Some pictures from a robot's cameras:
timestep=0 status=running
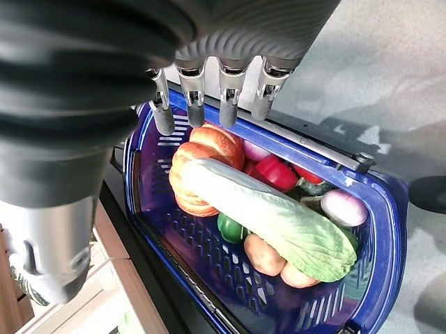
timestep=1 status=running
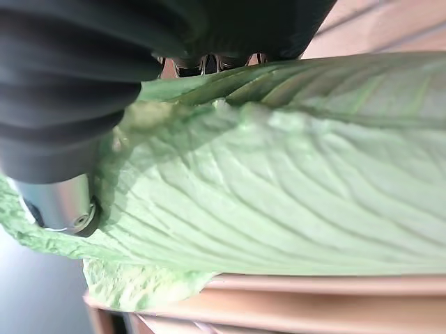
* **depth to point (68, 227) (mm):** 79
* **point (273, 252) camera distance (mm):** 79
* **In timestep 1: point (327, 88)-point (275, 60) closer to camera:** point (327, 88)
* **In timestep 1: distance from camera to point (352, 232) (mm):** 68
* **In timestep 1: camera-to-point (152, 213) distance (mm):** 81
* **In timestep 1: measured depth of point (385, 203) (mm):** 61
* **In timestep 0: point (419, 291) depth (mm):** 524
